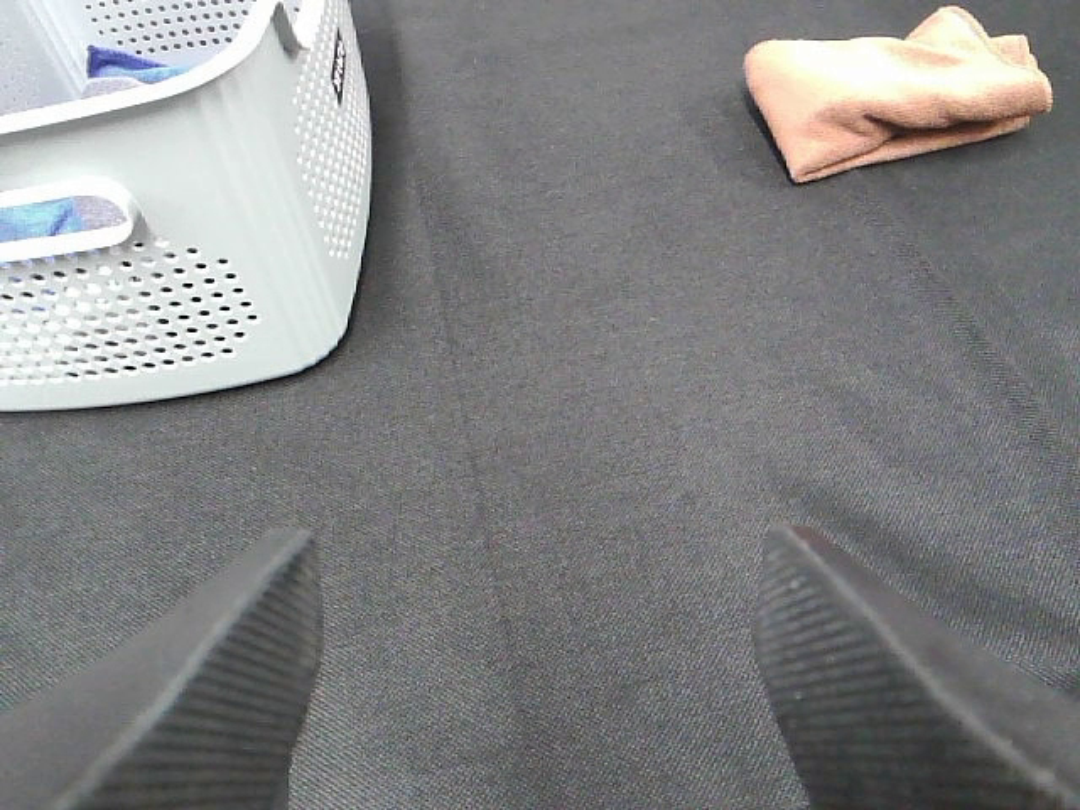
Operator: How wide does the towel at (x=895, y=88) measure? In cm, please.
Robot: I'd put it at 8.5 cm.
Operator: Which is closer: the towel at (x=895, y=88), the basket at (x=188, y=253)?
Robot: It's the basket.
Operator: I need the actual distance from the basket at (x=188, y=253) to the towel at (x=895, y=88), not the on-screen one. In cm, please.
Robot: Around 42.8 cm.
